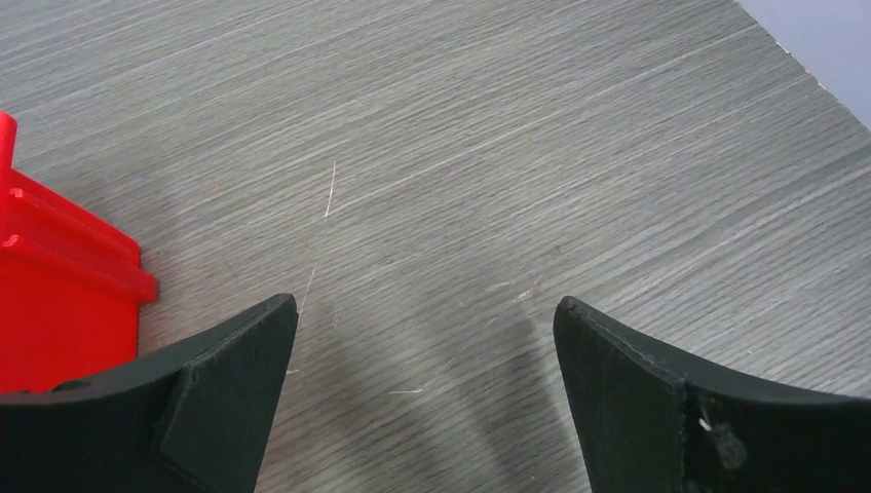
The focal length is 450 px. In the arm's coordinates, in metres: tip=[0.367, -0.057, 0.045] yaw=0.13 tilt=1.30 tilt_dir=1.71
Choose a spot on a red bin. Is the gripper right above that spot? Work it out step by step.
Red bin: at (77, 287)
Spot straight below the gripper: (426, 329)
Error right in the image ≈ -0.110 m
Error up in the image ≈ 0.003 m
Image right, in the arm's axes = (cos(yaw), sin(yaw)) = (cos(0.13), sin(0.13)) = (0.992, 0.130)
Image up, in the arm's axes = (-sin(yaw), cos(yaw)) = (-0.130, 0.992)
Move = error right × image right + error up × image up = -0.110 × (0.992, 0.130) + 0.003 × (-0.130, 0.992) = (-0.110, -0.011) m
New position = tip + move = (0.367, -0.057) + (-0.110, -0.011) = (0.257, -0.068) m
Length of the move = √((-0.110)² + (-0.011)²) = 0.111 m
Lined up (within 0.02 m)? 0.111 ≥ 0.02, so no
